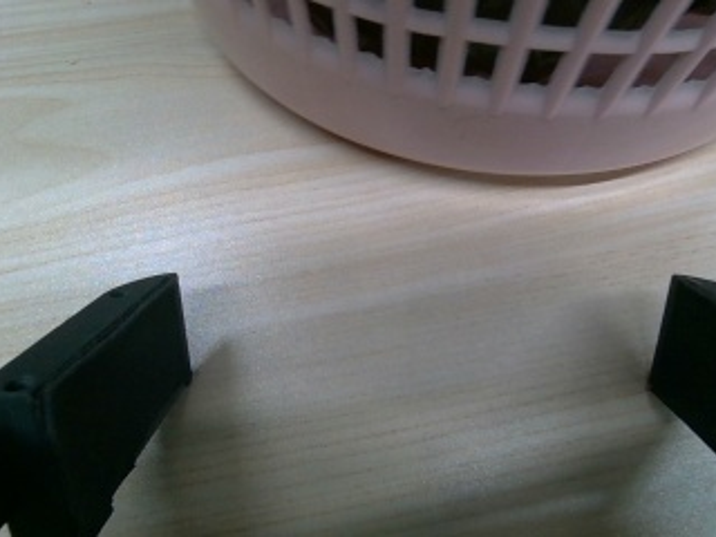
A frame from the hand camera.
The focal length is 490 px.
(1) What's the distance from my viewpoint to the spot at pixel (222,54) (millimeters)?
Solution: It's roughly 147 mm from the lens.
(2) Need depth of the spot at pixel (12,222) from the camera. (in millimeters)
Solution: 124 mm.
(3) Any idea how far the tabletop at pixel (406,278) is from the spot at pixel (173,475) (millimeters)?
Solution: Close to 64 mm.
